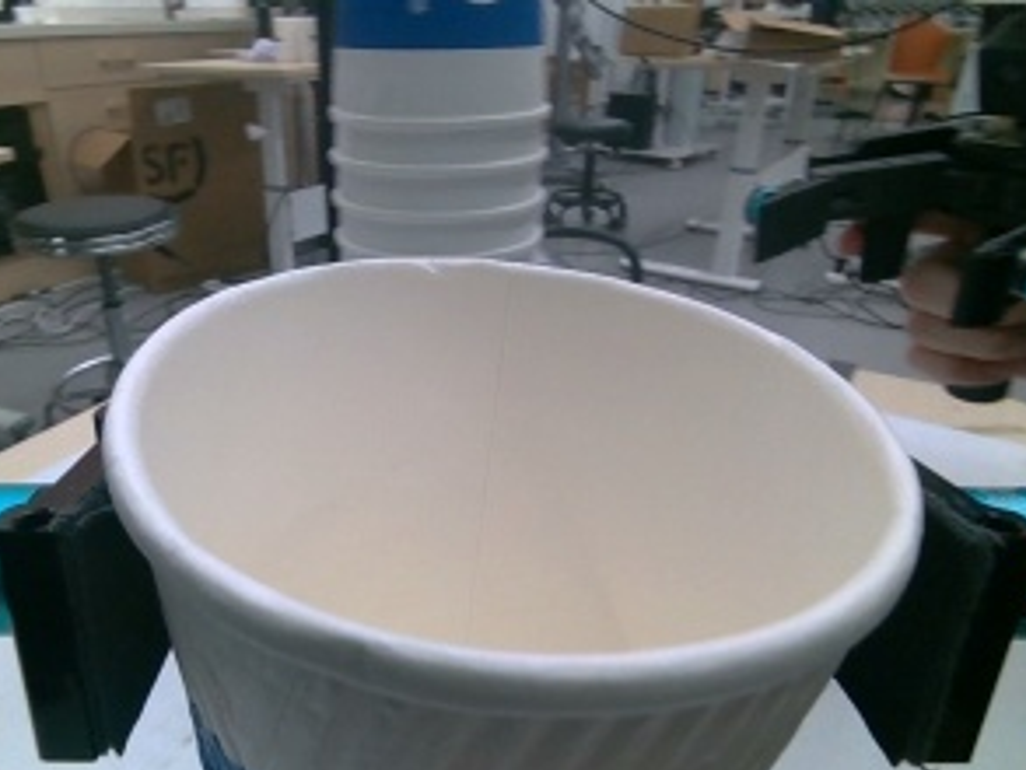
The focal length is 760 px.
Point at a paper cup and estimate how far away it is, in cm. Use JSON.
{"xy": [523, 509], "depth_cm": 10.2}
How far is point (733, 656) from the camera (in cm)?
5.0
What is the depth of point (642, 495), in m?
0.092
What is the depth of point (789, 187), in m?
0.293
